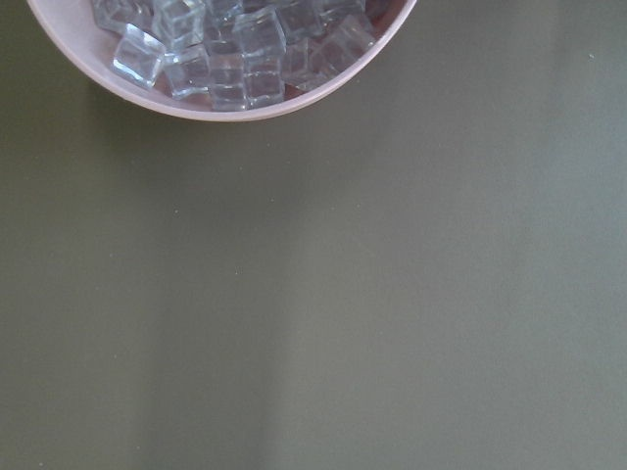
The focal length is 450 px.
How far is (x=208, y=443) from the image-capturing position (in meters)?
0.306

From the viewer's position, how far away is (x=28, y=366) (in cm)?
30.9

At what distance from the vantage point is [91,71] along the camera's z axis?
8.26 inches

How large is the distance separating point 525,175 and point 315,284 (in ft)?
0.495

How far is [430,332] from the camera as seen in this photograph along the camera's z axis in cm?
29.6

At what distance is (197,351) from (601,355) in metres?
0.263

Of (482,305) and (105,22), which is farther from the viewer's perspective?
(482,305)

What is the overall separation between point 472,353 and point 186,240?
20.2cm

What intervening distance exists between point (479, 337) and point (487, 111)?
0.145 metres

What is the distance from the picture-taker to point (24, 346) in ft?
1.013

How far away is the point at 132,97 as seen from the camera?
207 mm

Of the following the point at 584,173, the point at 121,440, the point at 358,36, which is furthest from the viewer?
the point at 121,440

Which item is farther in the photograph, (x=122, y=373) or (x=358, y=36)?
(x=122, y=373)

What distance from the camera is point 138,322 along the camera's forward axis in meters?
0.304

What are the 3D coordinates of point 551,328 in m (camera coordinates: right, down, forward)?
(0.152, 0.061, 0.292)

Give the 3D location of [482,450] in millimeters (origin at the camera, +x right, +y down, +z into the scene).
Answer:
(110, 143, 297)

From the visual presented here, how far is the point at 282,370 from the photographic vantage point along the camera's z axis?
0.301 meters

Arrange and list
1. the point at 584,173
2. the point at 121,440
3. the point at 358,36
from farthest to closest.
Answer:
the point at 121,440, the point at 584,173, the point at 358,36

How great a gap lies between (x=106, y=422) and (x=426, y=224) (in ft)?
0.833

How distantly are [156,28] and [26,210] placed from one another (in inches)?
6.18

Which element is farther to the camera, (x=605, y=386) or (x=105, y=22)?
(x=605, y=386)

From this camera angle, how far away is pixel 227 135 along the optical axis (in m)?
0.296

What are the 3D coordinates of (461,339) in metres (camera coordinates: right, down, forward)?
(0.096, 0.069, 0.295)
